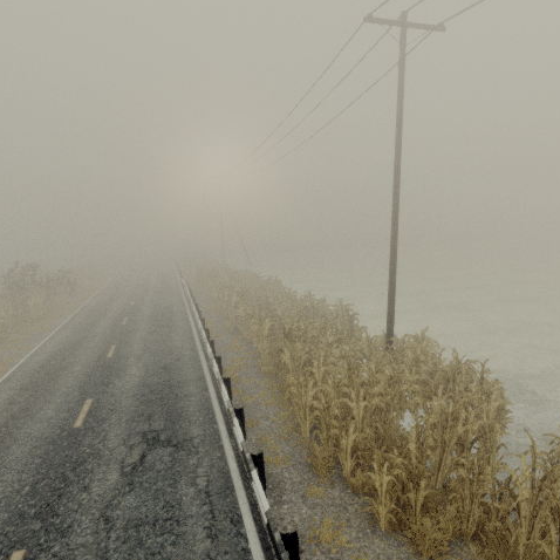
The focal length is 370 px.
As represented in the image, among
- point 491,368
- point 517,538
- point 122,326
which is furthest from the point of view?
point 122,326

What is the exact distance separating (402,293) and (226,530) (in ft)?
84.4

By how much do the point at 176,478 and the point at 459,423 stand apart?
19.1 feet

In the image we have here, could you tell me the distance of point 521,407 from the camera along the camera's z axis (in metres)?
10.8

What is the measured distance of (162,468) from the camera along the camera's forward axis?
8352 mm

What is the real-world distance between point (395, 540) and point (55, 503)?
631 centimetres

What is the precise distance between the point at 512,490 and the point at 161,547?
222 inches

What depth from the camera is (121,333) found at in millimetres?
19547

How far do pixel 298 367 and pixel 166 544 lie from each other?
670 centimetres

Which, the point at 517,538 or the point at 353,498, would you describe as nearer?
the point at 517,538

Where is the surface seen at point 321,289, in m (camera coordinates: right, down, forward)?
(3.75, 0.90, 33.27)

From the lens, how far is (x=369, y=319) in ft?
72.4

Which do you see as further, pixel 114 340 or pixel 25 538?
pixel 114 340

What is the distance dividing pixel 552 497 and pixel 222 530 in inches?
200

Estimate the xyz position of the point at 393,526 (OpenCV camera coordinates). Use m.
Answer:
(1.96, 4.26, 6.54)

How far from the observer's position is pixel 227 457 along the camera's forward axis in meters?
8.66

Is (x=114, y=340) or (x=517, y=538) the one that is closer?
(x=517, y=538)

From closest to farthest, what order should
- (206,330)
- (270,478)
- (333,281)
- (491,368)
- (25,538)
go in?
(25,538), (270,478), (491,368), (206,330), (333,281)

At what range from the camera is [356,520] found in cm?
679

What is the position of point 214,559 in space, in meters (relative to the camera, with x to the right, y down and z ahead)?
(-1.00, 4.35, 6.03)

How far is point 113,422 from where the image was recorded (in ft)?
34.3

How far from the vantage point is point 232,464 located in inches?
331

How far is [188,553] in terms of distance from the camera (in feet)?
20.2
